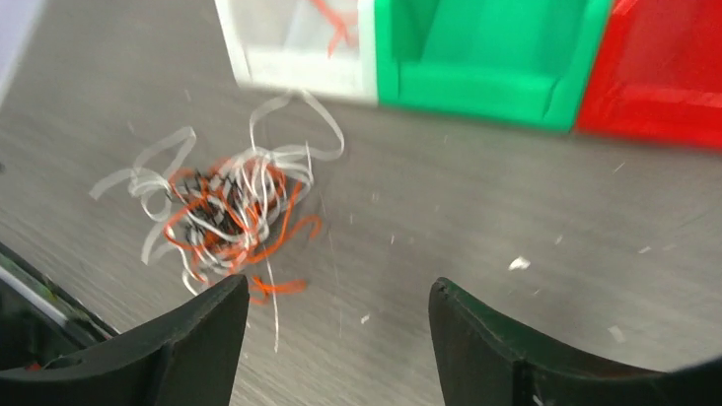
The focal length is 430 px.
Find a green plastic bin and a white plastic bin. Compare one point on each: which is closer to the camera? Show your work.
Green plastic bin: pixel (486, 54), depth ≈ 29.5 cm
White plastic bin: pixel (277, 30), depth ≈ 34.8 cm
Depths: 29.5 < 34.8
Closer: green plastic bin
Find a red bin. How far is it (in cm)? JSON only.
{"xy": [679, 79], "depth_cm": 25.1}
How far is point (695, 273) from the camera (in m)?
0.233
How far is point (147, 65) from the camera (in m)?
0.416
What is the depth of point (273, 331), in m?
0.318
